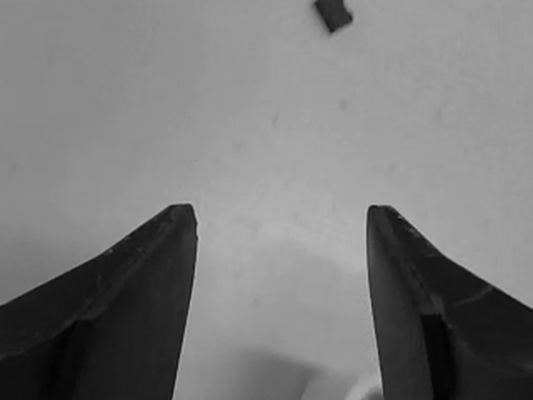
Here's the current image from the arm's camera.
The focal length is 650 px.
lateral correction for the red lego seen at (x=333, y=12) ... right 14 mm
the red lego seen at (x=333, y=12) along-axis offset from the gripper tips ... 135 mm
